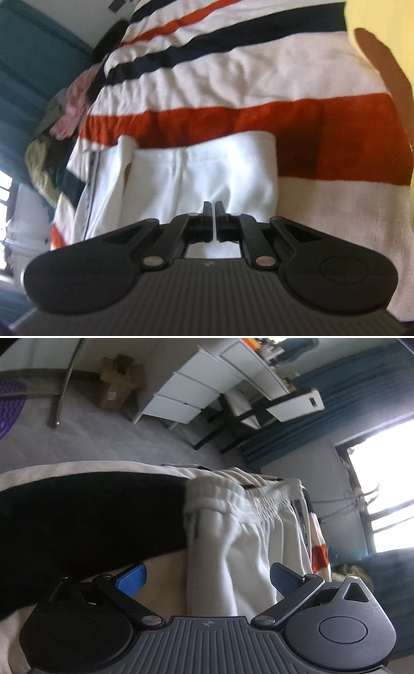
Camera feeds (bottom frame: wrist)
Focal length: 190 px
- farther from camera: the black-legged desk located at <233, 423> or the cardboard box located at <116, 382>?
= black-legged desk
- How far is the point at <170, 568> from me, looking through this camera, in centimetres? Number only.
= 19.6
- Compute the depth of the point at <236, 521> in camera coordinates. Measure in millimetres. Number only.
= 226
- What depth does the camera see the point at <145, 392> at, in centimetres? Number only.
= 103.1
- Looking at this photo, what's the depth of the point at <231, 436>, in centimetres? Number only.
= 204.4
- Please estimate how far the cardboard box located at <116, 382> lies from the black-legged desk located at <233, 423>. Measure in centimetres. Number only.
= 84.0
